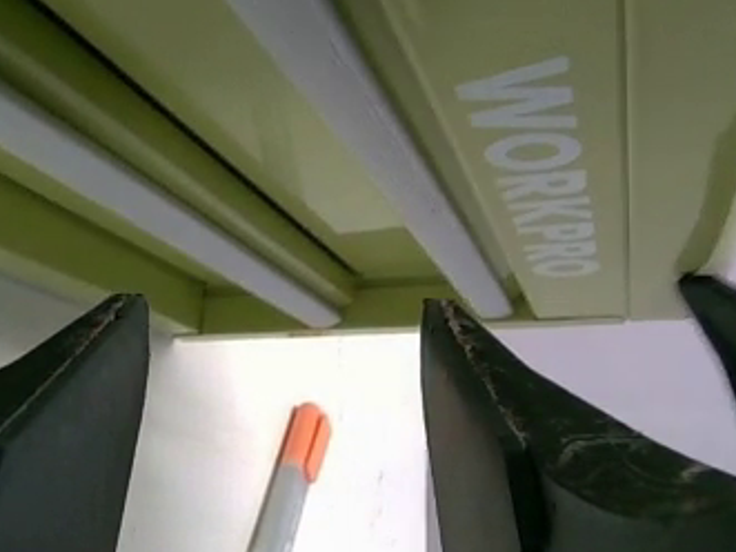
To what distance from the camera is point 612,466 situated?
0.080m

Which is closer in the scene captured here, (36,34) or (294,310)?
(36,34)

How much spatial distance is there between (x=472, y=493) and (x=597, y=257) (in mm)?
143

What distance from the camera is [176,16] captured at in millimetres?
142

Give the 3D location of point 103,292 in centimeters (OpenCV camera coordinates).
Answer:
(-8.7, 0.5, 28.2)

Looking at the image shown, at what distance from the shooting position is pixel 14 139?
15.6cm

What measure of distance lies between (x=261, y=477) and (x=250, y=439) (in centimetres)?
2.3

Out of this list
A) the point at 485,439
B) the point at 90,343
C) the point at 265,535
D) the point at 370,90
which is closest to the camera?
the point at 485,439

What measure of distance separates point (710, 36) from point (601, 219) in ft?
0.262

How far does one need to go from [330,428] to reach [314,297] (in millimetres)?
225

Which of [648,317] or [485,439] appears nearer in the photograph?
[485,439]

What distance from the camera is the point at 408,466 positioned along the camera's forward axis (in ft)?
2.437

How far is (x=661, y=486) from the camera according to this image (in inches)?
2.87

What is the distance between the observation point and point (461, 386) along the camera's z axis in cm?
10.6

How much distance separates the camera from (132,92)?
17.3 centimetres

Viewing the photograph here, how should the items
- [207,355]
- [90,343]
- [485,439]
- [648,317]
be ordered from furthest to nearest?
1. [207,355]
2. [648,317]
3. [90,343]
4. [485,439]

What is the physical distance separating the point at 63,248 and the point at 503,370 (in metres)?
0.184

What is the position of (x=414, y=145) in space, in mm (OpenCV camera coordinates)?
(8, -24, 161)

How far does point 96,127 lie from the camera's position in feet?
0.547

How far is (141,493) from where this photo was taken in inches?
12.78

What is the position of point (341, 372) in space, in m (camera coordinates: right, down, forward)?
(-0.018, 0.063, 0.579)

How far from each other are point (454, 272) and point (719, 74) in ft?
0.395

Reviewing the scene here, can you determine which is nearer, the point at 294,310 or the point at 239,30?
the point at 239,30
